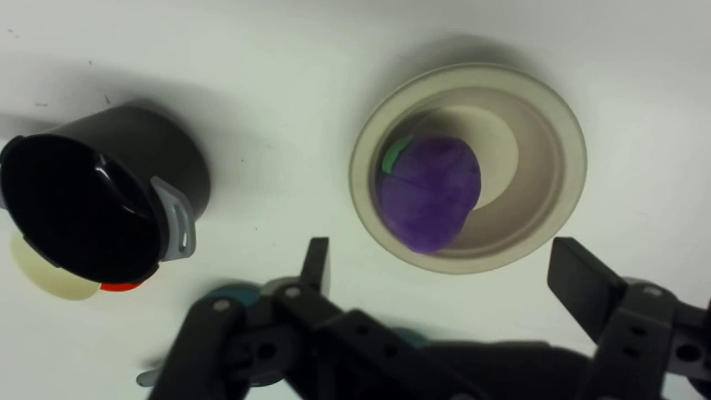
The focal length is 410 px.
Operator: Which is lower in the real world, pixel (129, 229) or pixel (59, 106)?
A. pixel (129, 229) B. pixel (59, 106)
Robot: B
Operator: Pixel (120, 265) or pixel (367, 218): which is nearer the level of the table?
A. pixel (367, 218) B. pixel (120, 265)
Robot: A
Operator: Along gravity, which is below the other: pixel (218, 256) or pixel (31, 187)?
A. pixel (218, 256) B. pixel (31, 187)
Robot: A
